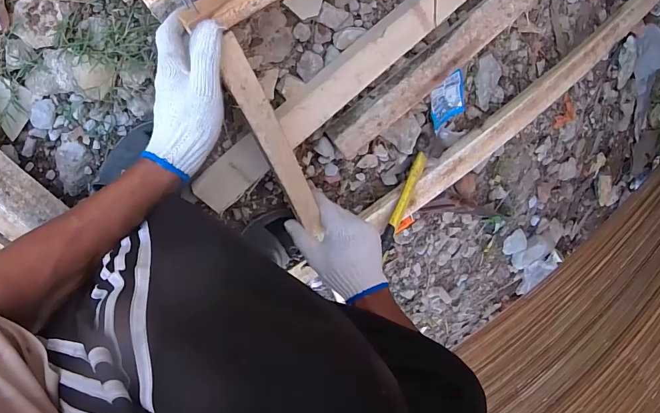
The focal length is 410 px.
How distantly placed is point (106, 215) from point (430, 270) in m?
0.860

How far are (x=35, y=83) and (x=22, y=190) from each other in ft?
0.400

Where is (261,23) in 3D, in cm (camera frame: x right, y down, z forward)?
(-7.1, -21.6, 44.8)

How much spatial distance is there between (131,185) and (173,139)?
0.054 m

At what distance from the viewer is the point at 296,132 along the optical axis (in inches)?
20.67

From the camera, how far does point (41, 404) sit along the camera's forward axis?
169 mm

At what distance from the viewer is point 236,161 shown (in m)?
0.524

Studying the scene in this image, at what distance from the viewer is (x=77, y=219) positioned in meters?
0.287

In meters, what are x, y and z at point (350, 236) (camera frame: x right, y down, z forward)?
(0.026, 0.037, 0.518)

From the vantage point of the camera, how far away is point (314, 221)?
1.801 ft

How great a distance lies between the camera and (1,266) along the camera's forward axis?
238mm

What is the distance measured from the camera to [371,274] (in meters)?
0.532

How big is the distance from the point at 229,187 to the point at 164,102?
0.677 ft

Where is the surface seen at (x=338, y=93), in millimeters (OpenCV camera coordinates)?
(15, -142, 513)

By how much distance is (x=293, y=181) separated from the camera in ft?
1.598

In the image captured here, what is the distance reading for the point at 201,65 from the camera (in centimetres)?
31.8
